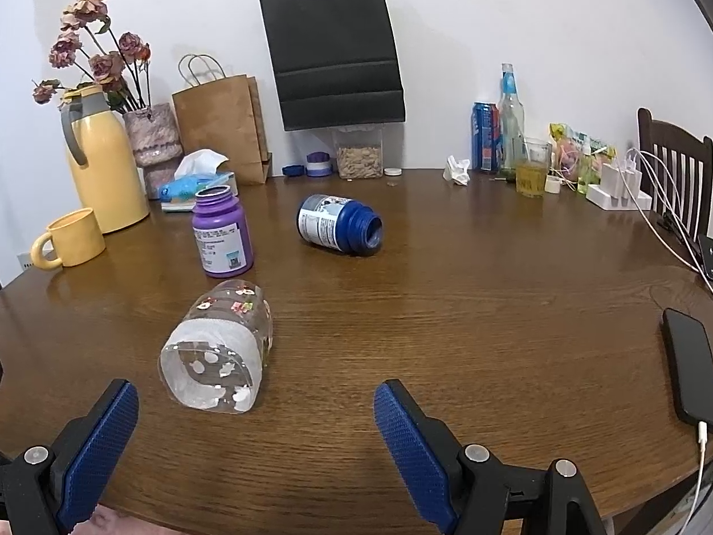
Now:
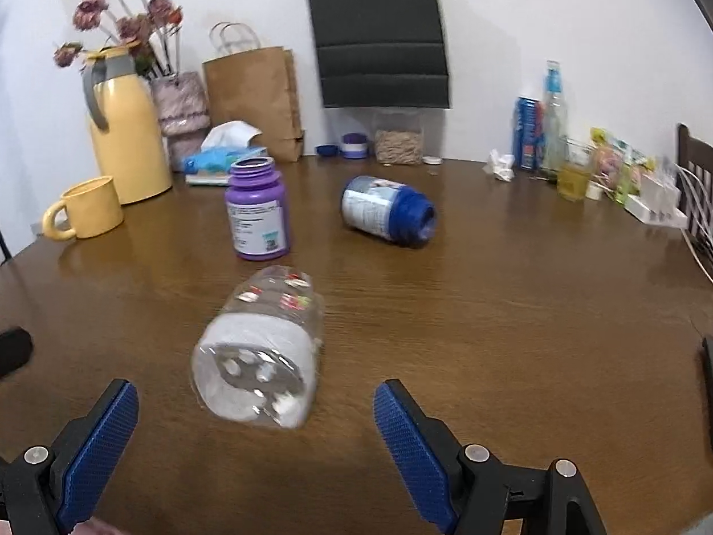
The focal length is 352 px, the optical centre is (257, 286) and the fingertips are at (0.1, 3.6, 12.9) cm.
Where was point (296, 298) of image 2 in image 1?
[243, 304]
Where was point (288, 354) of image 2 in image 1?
[236, 350]
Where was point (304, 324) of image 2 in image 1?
[248, 325]
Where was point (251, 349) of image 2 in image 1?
[210, 349]
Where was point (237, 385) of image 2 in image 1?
[202, 381]
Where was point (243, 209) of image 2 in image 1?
[206, 233]
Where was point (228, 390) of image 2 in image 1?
[195, 385]
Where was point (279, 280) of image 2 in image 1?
[232, 291]
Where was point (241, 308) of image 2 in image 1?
[198, 315]
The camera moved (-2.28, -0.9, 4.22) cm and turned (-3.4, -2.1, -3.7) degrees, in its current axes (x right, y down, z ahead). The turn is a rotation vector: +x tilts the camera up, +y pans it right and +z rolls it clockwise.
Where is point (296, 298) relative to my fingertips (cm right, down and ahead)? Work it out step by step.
Same point in image 1: (243, 304)
Lens distortion: small
Corrected for the turn = (243, 304) rotated by (3.4, 2.1, 3.7) degrees = (255, 283)
Parallax in x = 255 − 296 = -41 px
Pixels from centre = 255 − 257 = -2 px
Depth = (focal length × move right − pixels from centre × move ahead) ÷ parallax = (352 × (-2.28) − (-2) × 4.22) ÷ (-41) = (-802.56 − (-8.44)) ÷ (-41) = -794.12 ÷ (-41) = 19.4 cm
Right of the camera = (x − centre x) × depth ÷ focal length = (296 − 257) × 19.4 ÷ 352 = 2.1 cm
Down from the camera = (y − centre y) × depth ÷ focal length = (298 − 286) × 19.4 ÷ 352 = 0.7 cm
Offset = (right, down, depth) − fingertips = (2.1, 0.7, 19.4) − (0.1, 3.6, 12.9) = (2.0, -2.9, 6.5) cm
Between the fingers? no
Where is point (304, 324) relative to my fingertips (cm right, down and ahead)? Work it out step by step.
Same point in image 1: (248, 325)
Lens distortion: small
Corrected for the turn = (248, 325) rotated by (3.4, 2.1, 3.7) degrees = (259, 304)
Parallax in x = 259 − 304 = -45 px
Pixels from centre = 259 − 257 = 2 px
Depth = (focal length × move right − pixels from centre × move ahead) ÷ parallax = (352 × (-2.28) − 2 × 4.22) ÷ (-45) = (-802.56 − 8.44) ÷ (-45) = -811 ÷ (-45) = 18.0 cm
Right of the camera = (x − centre x) × depth ÷ focal length = (304 − 257) × 18.0 ÷ 352 = 2.4 cm
Down from the camera = (y − centre y) × depth ÷ focal length = (324 − 286) × 18.0 ÷ 352 = 1.9 cm
Offset = (right, down, depth) − fingertips = (2.4, 1.9, 18.0) − (0.1, 3.6, 12.9) = (2.3, -1.7, 5.1) cm
Between the fingers? no
